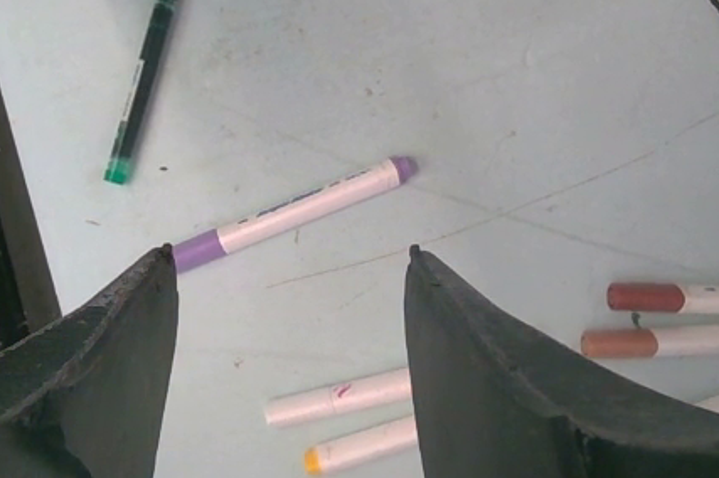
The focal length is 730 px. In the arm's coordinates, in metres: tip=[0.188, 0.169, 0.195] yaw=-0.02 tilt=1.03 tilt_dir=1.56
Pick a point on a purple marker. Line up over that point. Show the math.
Purple marker: pixel (293, 212)
Going straight down, the gripper lands at: (297, 274)
Offset right in the image ≈ -0.002 m
Offset up in the image ≈ 0.027 m
Image right, in the arm's axes = (cos(yaw), sin(yaw)) = (cos(-0.02), sin(-0.02)) = (1.000, -0.020)
Image up, in the arm's axes = (-sin(yaw), cos(yaw)) = (0.020, 1.000)
Move = offset right · image right + offset up · image up = -0.002 · (1.000, -0.020) + 0.027 · (0.020, 1.000) = (-0.001, 0.027) m
Goal = tip + move = (0.188, 0.169) + (-0.001, 0.027) = (0.187, 0.196) m
Distance to move = √((-0.001)² + 0.027²) = 0.027 m
Lined up before moving (within 0.02 m)? 0.027 ≥ 0.02, so no
